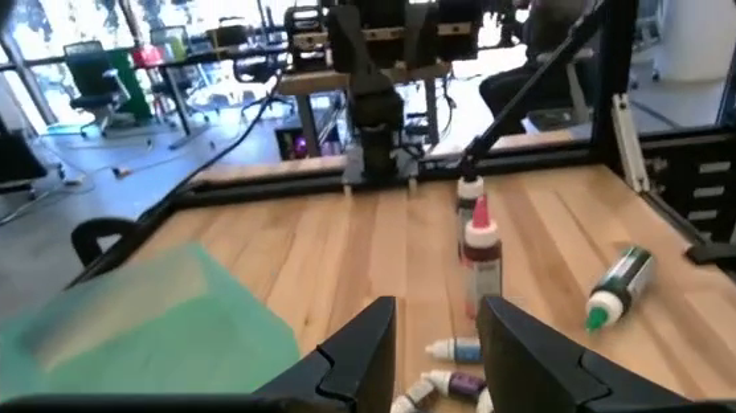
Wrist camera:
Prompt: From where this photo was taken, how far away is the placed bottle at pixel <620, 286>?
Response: 37.6cm

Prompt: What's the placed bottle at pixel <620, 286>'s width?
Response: 3.1cm

